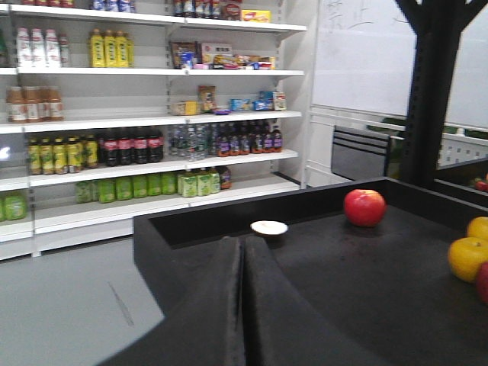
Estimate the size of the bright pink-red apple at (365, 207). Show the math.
Real size ~ 8.7 cm
Opposite edges: (365, 189), (365, 226)
Size in the image = 226 - 189 = 37 px
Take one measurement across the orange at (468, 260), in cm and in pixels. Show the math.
Real size ~ 8.3 cm
Opposite edges: (468, 237), (468, 281)
Size in the image = 281 - 237 = 44 px
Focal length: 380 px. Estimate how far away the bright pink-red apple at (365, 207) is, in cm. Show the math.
Depth = focal length * real size / size in the image = 380 * 8.7 / 37 = 89.4 cm
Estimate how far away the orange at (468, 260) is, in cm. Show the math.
Depth = focal length * real size / size in the image = 380 * 8.3 / 44 = 71.7 cm
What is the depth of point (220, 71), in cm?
242.9
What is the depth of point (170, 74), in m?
2.28
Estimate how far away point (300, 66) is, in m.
2.94
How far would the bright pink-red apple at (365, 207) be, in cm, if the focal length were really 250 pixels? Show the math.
Depth = focal length * real size / size in the image = 250 * 8.7 / 37 = 58.8 cm
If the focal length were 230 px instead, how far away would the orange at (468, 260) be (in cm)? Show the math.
Depth = focal length * real size / size in the image = 230 * 8.3 / 44 = 43.4 cm
